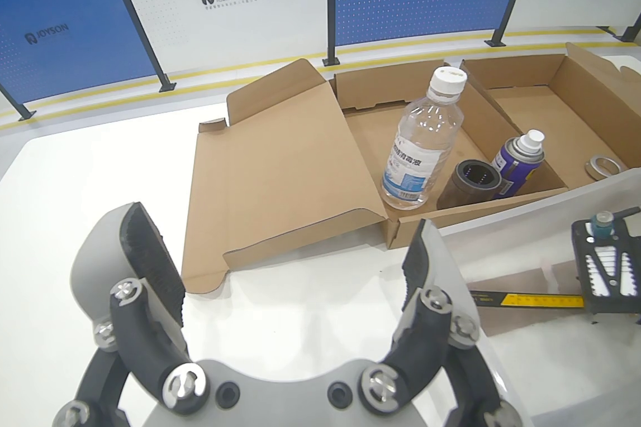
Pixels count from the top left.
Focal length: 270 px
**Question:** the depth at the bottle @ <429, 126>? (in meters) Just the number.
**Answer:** 0.274

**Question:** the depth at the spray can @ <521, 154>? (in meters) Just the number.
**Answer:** 0.287

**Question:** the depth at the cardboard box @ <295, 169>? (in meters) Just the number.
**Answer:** 0.389

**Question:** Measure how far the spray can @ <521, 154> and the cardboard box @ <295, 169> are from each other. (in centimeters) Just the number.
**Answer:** 26.8

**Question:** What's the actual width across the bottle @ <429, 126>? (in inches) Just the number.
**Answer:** 2.4

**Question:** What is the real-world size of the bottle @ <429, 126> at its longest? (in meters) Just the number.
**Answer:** 0.182

